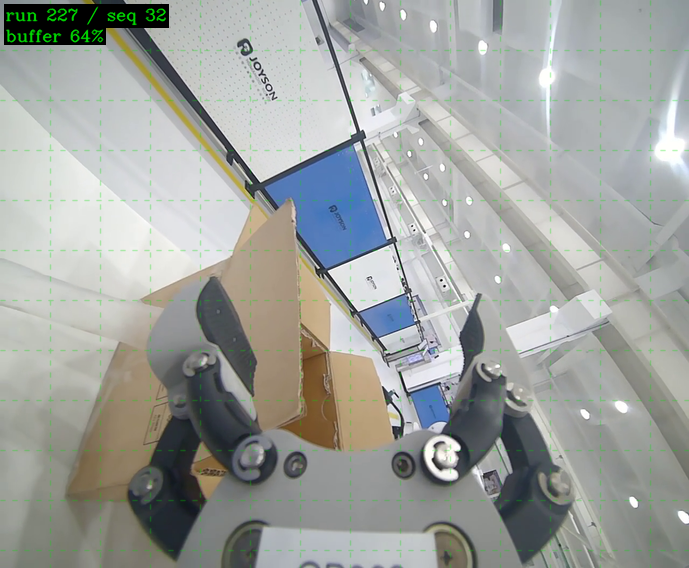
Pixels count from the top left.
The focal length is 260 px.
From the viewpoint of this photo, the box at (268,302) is 0.21 m away.
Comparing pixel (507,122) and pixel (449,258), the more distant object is pixel (449,258).
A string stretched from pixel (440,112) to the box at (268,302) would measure 11.08 m.
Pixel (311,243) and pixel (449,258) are 6.86 m apart.
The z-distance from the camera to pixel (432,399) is 6.60 m.
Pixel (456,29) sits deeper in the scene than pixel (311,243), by 3.78 m.
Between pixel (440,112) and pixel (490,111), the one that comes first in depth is pixel (490,111).
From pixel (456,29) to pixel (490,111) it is 2.52 m.
